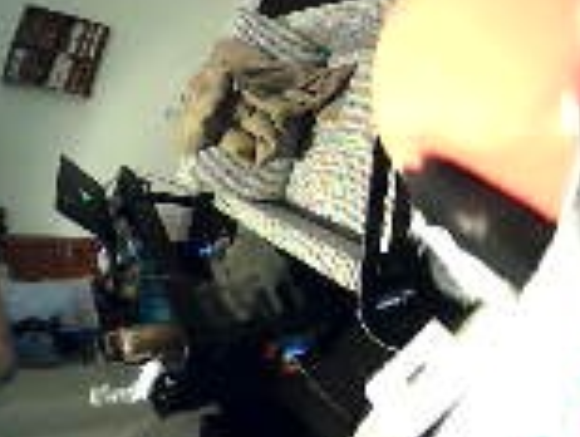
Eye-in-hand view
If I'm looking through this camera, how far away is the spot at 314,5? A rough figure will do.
1.7 m.

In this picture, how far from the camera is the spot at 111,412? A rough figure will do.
1.7 m.

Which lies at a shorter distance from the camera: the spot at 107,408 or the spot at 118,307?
The spot at 118,307.

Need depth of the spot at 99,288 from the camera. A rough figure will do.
1.1 m.

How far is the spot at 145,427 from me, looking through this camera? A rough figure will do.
1.6 m.

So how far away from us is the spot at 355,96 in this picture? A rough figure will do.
0.9 m.

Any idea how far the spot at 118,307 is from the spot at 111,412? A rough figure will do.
1.4 m.

